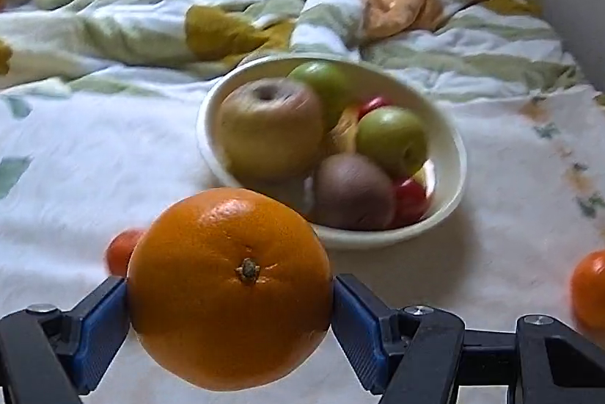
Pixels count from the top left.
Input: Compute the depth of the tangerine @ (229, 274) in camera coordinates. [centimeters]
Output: 12.2 centimeters.
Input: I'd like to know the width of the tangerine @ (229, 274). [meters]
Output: 0.049 meters.
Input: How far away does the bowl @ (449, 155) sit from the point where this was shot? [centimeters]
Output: 38.9 centimeters.
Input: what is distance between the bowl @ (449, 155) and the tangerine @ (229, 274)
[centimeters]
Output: 31.5 centimeters.
